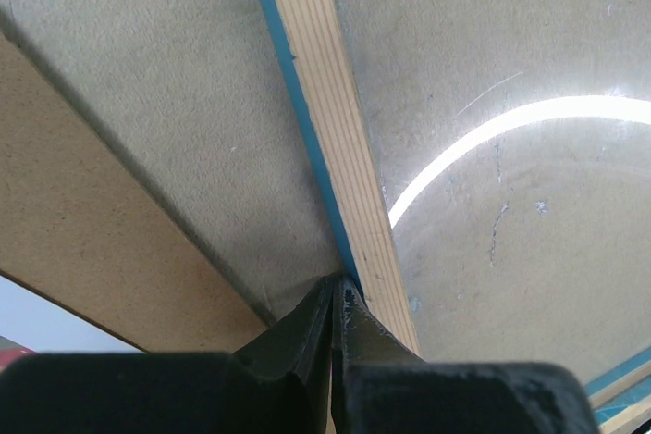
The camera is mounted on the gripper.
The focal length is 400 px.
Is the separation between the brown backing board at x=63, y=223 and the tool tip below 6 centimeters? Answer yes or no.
No.

